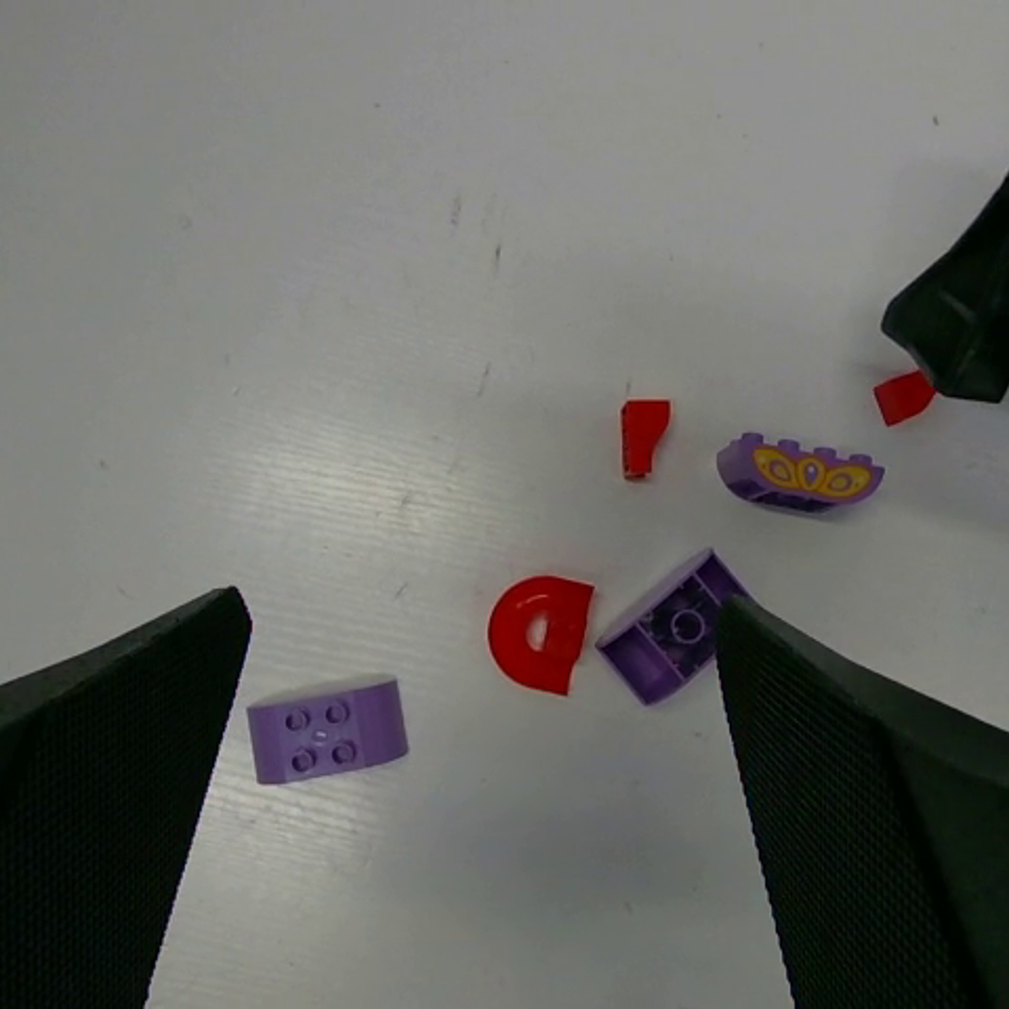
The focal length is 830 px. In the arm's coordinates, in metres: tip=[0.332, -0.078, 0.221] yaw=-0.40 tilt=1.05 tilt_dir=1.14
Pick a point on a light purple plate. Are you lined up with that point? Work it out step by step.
Light purple plate: at (328, 728)
Where the gripper would land if lowered vertically: (472, 630)
Error right in the image ~ -0.057 m
Error up in the image ~ -0.039 m
Image right, in the arm's axes = (cos(yaw), sin(yaw)) = (cos(-0.40), sin(-0.40)) = (0.921, -0.389)
Image up, in the arm's axes = (-sin(yaw), cos(yaw)) = (0.389, 0.921)
Move = error right * image right + error up * image up = -0.057 * (0.921, -0.389) + (-0.039) * (0.389, 0.921) = (-0.068, -0.014) m
New position = tip + move = (0.332, -0.078) + (-0.068, -0.014) = (0.264, -0.092) m
Length of the move = sqrt((-0.068)**2 + (-0.014)**2) = 0.069 m
Lined up (within 0.02 m)? 0.069 >= 0.02, so no
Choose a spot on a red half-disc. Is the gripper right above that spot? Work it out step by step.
Red half-disc: at (539, 637)
Where the gripper would land if lowered vertically: (472, 630)
Error right in the image ~ 0.028 m
Error up in the image ~ -0.004 m
Image right, in the arm's axes = (cos(yaw), sin(yaw)) = (cos(-0.40), sin(-0.40)) = (0.921, -0.389)
Image up, in the arm's axes = (-sin(yaw), cos(yaw)) = (0.389, 0.921)
Move = error right * image right + error up * image up = 0.028 * (0.921, -0.389) + (-0.004) * (0.389, 0.921) = (0.024, -0.015) m
New position = tip + move = (0.332, -0.078) + (0.024, -0.015) = (0.356, -0.093) m
Length of the move = sqrt(0.024**2 + (-0.015)**2) = 0.028 m
Lined up (within 0.02 m)? 0.028 >= 0.02, so no
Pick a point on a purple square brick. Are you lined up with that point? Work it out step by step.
Purple square brick: at (673, 629)
Where the gripper would land if lowered vertically: (472, 630)
Error right in the image ~ 0.077 m
Error up in the image ~ 0.000 m
Image right, in the arm's axes = (cos(yaw), sin(yaw)) = (cos(-0.40), sin(-0.40)) = (0.921, -0.389)
Image up, in the arm's axes = (-sin(yaw), cos(yaw)) = (0.389, 0.921)
Move = error right * image right + error up * image up = 0.077 * (0.921, -0.389) + 0.000 * (0.389, 0.921) = (0.071, -0.030) m
New position = tip + move = (0.332, -0.078) + (0.071, -0.030) = (0.403, -0.108) m
Length of the move = sqrt(0.071**2 + (-0.030)**2) = 0.077 m
Lined up (within 0.02 m)? 0.077 >= 0.02, so no
